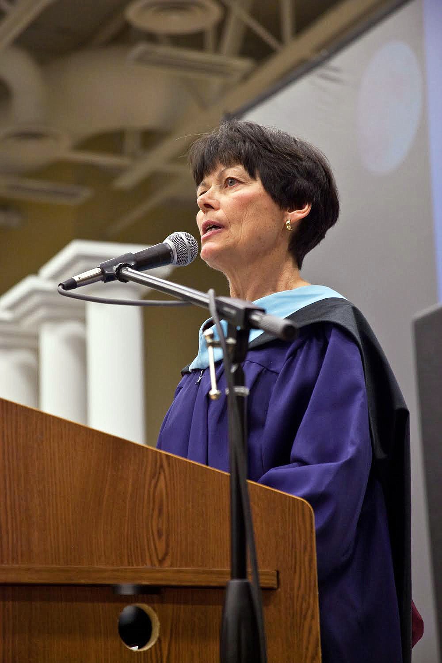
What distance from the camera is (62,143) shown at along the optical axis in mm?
15875

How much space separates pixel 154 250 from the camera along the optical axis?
351 centimetres

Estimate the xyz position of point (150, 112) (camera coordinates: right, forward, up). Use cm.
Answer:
(-53, 1515, 164)

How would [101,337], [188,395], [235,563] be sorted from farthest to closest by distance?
1. [101,337]
2. [188,395]
3. [235,563]

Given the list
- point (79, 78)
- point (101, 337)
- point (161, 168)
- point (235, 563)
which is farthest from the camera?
point (161, 168)

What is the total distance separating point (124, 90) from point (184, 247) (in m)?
11.2

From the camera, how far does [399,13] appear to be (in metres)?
6.94

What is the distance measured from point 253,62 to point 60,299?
618 cm

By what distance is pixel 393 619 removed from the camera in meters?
3.52

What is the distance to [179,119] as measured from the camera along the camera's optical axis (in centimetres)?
1578

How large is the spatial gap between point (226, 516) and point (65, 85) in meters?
12.1

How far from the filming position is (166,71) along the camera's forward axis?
15.1 metres

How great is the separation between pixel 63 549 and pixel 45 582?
7cm

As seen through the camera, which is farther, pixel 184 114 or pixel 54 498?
pixel 184 114

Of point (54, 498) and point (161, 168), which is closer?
point (54, 498)

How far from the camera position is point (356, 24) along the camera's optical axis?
1486cm

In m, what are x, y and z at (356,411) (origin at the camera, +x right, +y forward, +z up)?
(0.23, 3.51, -0.14)

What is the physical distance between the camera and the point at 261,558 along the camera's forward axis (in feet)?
9.43

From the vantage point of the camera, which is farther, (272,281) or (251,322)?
(272,281)

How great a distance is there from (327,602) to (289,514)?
19.0 inches

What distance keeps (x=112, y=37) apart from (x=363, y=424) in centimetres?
1370

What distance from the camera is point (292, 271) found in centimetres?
429

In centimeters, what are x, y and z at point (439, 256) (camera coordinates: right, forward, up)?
(70, 651, 24)
